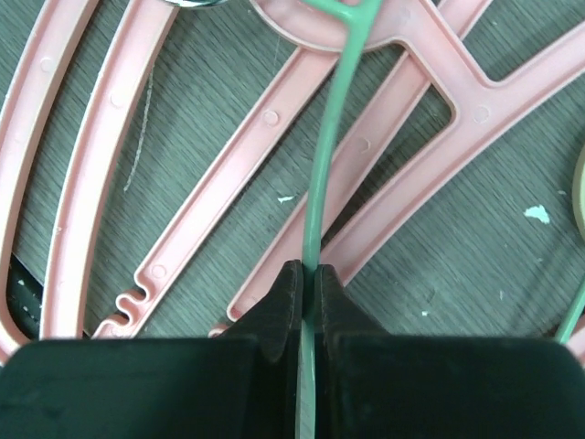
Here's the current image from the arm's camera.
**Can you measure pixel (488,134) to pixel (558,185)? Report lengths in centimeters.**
3.8 centimeters

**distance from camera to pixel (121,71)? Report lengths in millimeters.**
164 millimeters

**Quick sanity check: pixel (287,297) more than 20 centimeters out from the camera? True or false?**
false

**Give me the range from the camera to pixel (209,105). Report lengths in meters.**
0.171 meters

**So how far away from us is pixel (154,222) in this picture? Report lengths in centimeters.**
18.0 centimeters

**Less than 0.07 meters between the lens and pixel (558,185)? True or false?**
false

